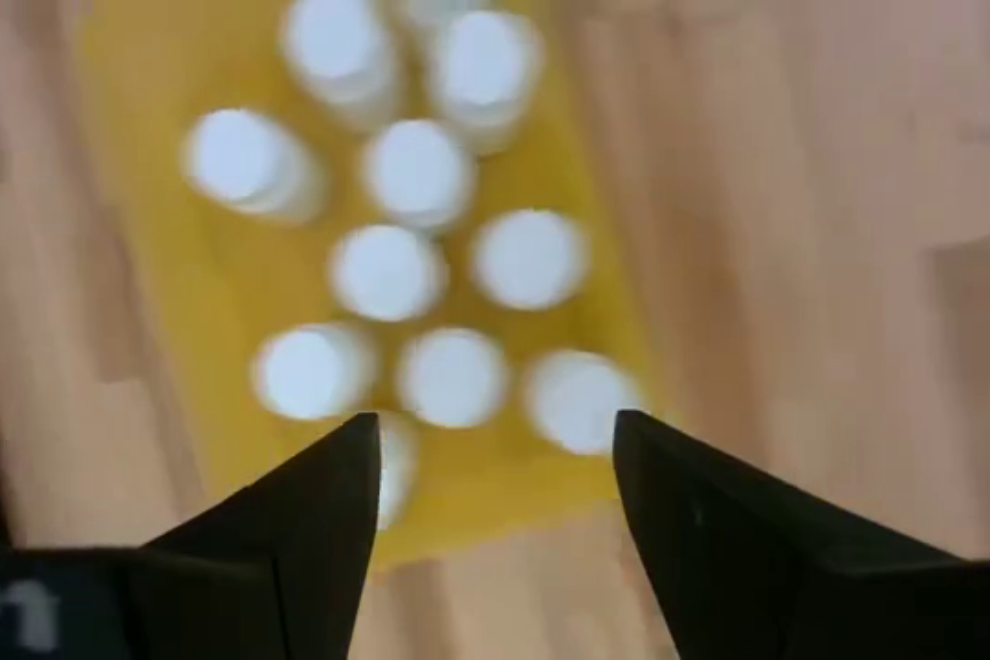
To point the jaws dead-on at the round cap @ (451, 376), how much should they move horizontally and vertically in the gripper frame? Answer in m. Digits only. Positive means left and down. (+0.010, +0.036)
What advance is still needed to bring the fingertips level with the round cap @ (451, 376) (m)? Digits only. 0.111
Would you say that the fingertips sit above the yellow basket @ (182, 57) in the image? no
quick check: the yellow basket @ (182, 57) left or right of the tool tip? left
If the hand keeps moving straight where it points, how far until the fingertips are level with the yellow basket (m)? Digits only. 0.235
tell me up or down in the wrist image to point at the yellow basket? up
